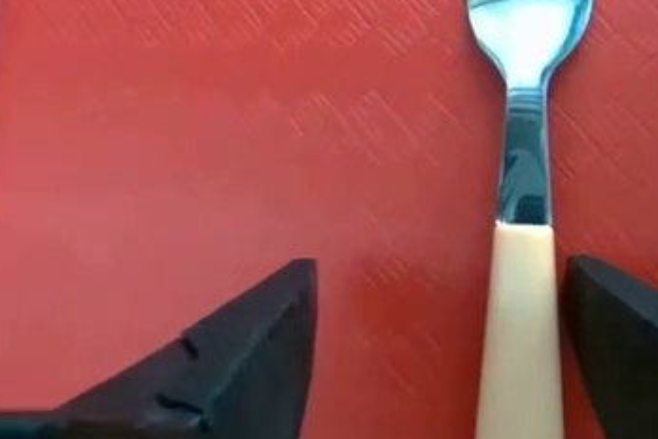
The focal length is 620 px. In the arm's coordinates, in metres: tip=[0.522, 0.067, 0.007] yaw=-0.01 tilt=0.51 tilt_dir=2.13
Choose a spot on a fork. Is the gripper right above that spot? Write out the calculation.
Fork: at (526, 61)
Going straight down, the gripper lands at: (462, 277)
Error right in the picture ≈ 0.014 m
Error up in the picture ≈ 0.040 m
Picture right, in the arm's axes = (cos(yaw), sin(yaw)) = (cos(-0.01), sin(-0.01)) = (1.000, -0.010)
Picture up, in the arm's axes = (-sin(yaw), cos(yaw)) = (0.010, 1.000)
Move = error right × picture right + error up × picture up = 0.014 × (1.000, -0.010) + 0.040 × (0.010, 1.000) = (0.014, 0.040) m
Target = tip + move = (0.522, 0.067) + (0.014, 0.040) = (0.536, 0.107) m
Length of the move = √(0.014² + 0.040²) = 0.042 m
Lined up (within 0.02 m)? 0.042 ≥ 0.02, so no
